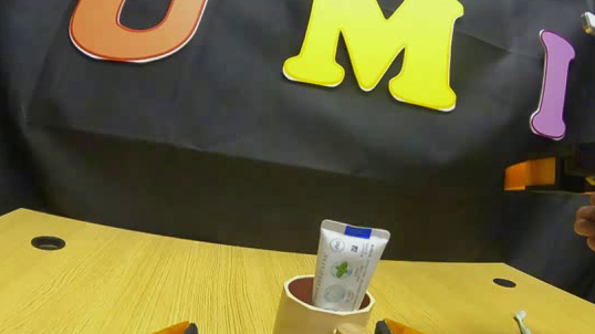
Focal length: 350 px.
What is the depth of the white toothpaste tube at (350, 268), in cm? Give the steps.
Actual size: about 4.1 cm
Endpoints: (316, 262), (373, 273)
Apparent size = sqrt((373 - 316)^2 + (273 - 262)^2) = 58 px
Depth = focal length * actual size / apparent size = 350 * 4.1 / 58 = 24.7 cm
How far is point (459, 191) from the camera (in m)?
0.672
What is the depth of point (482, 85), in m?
0.638
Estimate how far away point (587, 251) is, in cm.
69.2
